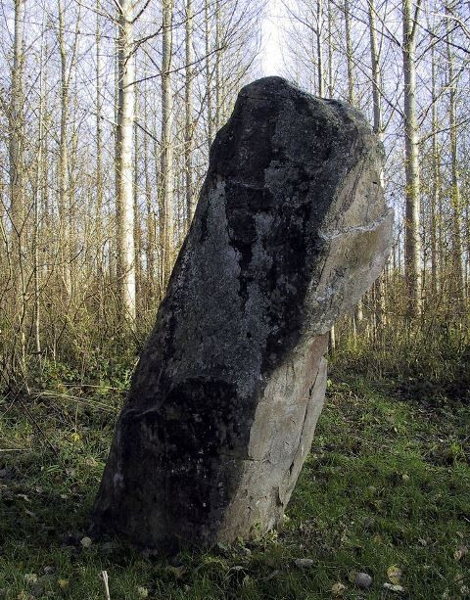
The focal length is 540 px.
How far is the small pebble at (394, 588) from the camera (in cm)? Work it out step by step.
Edges: (382, 586), (404, 590)
Real span ~ 11.9 cm
Span in the image = sqrt((404 - 382)**2 + (590 - 586)**2) = 22 px
Depth = focal length * real span / span in the image = 540 * 11.9 / 22 = 292.1 cm
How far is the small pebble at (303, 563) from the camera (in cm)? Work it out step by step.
Edges: (293, 563), (313, 563)
Real span ~ 11.6 cm
Span in the image = 313 - 293 = 20 px
Depth = focal length * real span / span in the image = 540 * 11.6 / 20 = 313.2 cm
